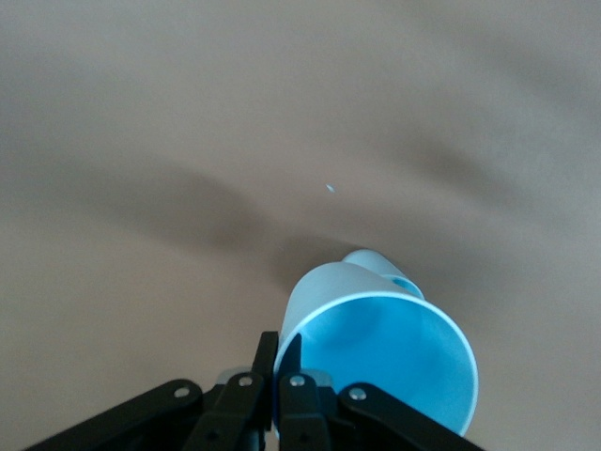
<question>What's the range from the camera to the spot at pixel (423, 52), in mm?</question>
<answer>Somewhere near 329 mm.</answer>
<question>From where this photo was taken, how far away is the spot at pixel (238, 174), in mm?</question>
<answer>355 mm or so.</answer>
<question>Checking: how far is the spot at pixel (59, 32) from my camera right now, in mm?</question>
<answer>Its depth is about 303 mm.</answer>
<question>Please tell me the depth of the spot at pixel (564, 50) as seen from the camera. In mm, please.</question>
<answer>Roughly 338 mm.</answer>
